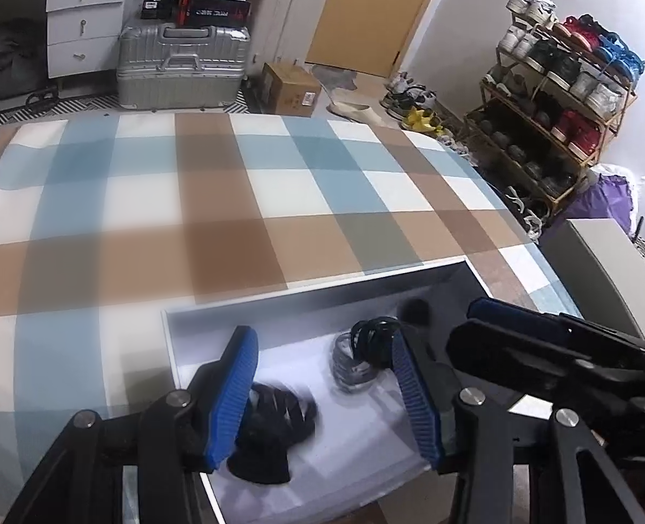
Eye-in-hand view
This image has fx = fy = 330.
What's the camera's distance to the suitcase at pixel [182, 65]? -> ~92.9 centimeters
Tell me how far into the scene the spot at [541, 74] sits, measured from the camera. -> ~97.9 centimeters
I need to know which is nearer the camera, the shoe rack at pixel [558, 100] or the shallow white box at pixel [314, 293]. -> the shallow white box
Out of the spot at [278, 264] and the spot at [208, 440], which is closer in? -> the spot at [208, 440]
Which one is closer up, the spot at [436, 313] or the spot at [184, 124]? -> the spot at [436, 313]
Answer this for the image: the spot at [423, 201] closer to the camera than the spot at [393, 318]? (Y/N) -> N
